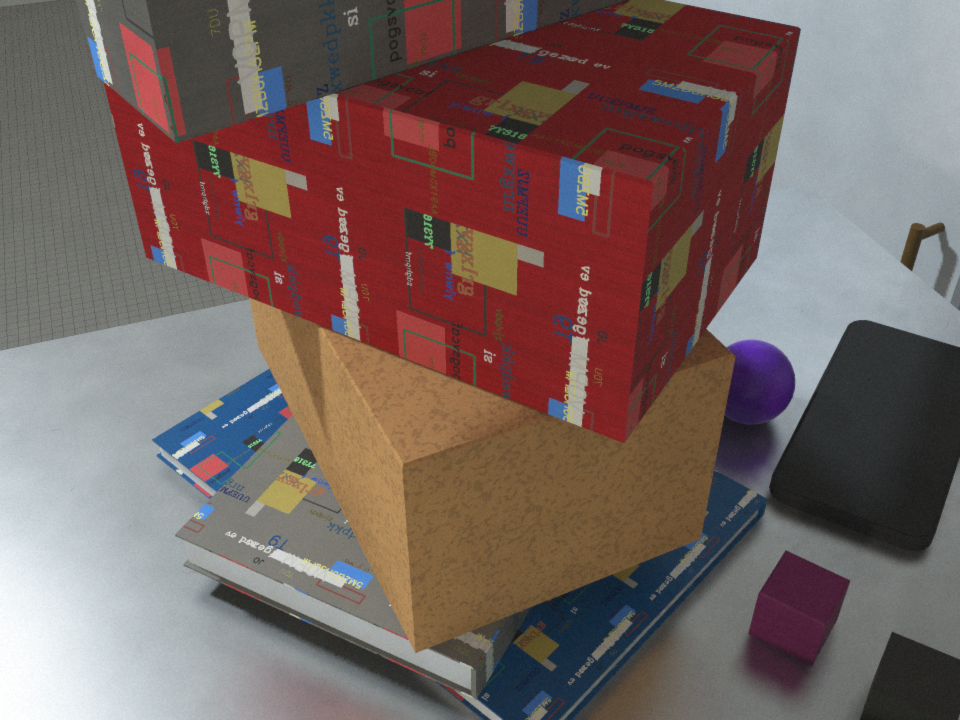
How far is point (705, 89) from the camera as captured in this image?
0.300 meters

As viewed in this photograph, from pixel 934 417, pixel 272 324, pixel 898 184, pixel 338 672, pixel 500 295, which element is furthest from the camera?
pixel 898 184

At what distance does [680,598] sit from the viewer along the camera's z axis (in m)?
0.420

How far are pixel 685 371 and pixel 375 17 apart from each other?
14.6cm

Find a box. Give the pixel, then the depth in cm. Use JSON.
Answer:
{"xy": [499, 203], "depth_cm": 28.8}

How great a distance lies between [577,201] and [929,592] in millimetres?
254

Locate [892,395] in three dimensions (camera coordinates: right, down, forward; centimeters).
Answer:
(19.7, 1.7, 50.4)

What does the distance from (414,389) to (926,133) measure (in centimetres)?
65.6

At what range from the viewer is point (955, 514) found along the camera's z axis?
456mm

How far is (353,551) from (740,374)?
194mm

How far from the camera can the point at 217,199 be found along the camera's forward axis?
35.2 cm

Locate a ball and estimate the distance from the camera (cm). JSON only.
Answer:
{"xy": [759, 382], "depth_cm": 47.5}

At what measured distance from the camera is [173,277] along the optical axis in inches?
78.13

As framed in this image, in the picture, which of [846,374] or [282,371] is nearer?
[282,371]

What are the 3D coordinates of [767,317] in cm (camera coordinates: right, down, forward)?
(15.4, -2.3, 56.6)

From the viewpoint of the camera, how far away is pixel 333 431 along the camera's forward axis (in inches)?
15.33

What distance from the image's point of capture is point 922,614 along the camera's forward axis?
0.415 metres

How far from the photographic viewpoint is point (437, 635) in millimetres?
366

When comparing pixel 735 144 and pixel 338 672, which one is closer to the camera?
pixel 735 144
